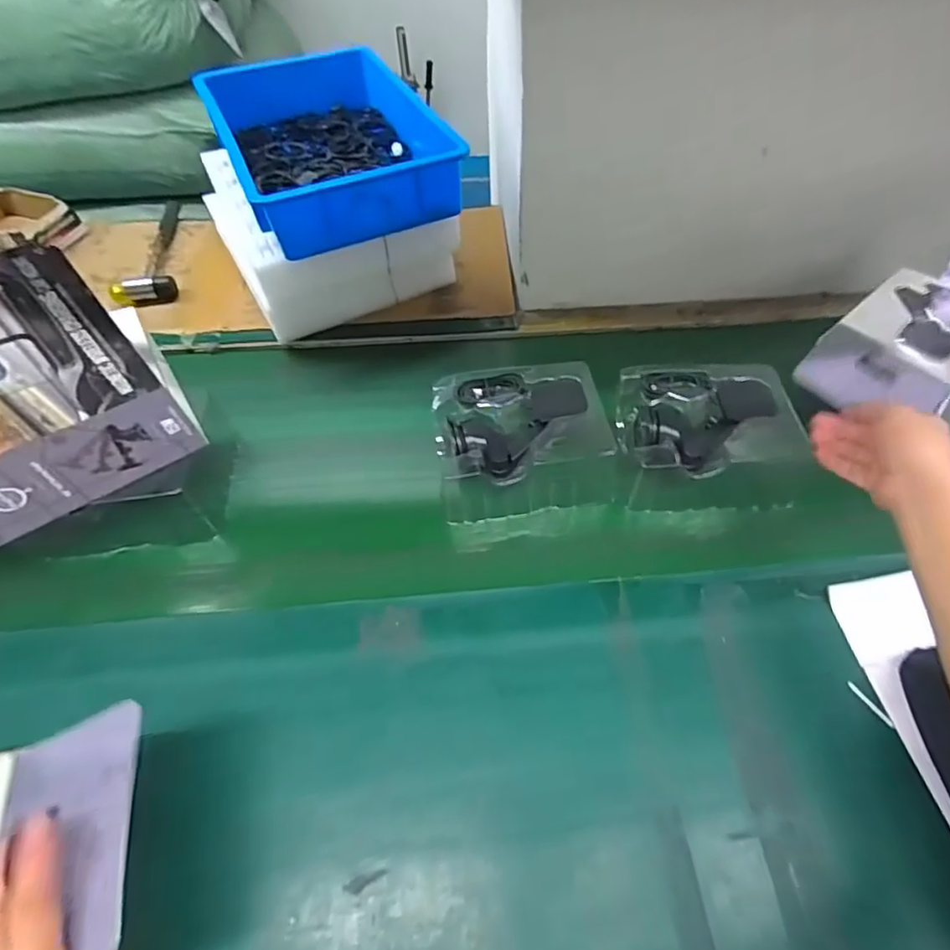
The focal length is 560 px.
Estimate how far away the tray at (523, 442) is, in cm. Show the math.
Edges: (435, 444), (615, 444)
Actual size ≈ 21.1 cm
Size in pixels = 615 − 435 = 180 px
Depth = focal length × actual size ÷ size in pixels = 560 × 21.1 ÷ 180 = 65.6 cm
